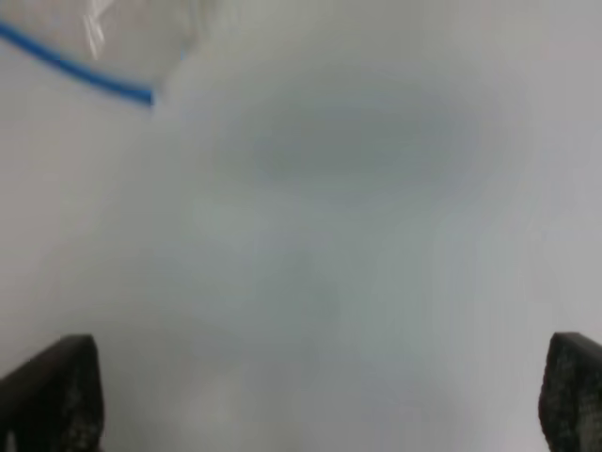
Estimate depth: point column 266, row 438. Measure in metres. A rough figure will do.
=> 0.32
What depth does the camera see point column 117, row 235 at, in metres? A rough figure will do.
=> 0.37
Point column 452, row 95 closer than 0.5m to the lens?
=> Yes
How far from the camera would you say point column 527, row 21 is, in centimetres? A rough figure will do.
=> 41
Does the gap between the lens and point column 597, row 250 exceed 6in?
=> Yes
